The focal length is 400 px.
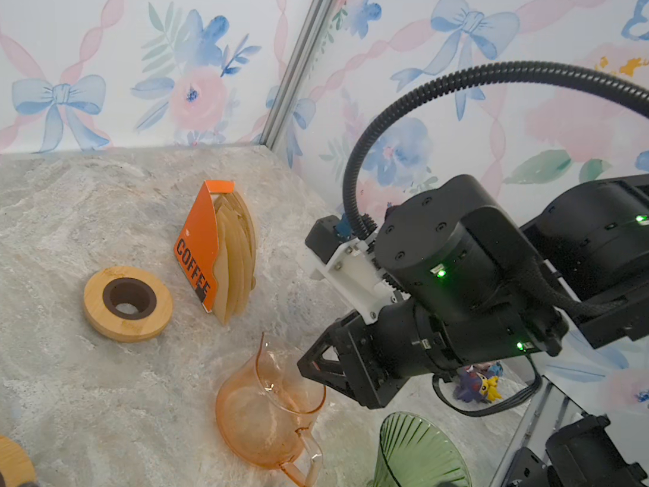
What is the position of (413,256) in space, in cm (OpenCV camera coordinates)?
(4.9, 0.8, 24.9)

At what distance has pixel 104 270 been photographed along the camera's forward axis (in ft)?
1.40

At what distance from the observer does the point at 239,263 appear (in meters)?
0.48

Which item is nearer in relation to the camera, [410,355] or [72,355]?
[410,355]

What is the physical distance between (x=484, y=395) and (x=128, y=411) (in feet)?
1.64

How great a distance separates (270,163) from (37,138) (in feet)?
1.54

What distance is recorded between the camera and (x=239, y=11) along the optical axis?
0.75m

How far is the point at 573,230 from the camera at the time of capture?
28.3cm

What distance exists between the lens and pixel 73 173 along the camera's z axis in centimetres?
56.1

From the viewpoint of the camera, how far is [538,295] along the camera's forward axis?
253 millimetres

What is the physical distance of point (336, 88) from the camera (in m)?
0.92

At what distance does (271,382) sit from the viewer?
18.42 inches

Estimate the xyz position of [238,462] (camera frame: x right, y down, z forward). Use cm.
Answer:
(-8.6, 20.5, 37.6)

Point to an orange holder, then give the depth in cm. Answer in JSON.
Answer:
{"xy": [196, 241], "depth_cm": 50.7}

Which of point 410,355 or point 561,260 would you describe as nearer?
point 561,260

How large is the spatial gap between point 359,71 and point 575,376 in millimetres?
654

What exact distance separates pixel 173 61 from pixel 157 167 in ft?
0.58

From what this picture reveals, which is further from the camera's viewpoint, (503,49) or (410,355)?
(503,49)
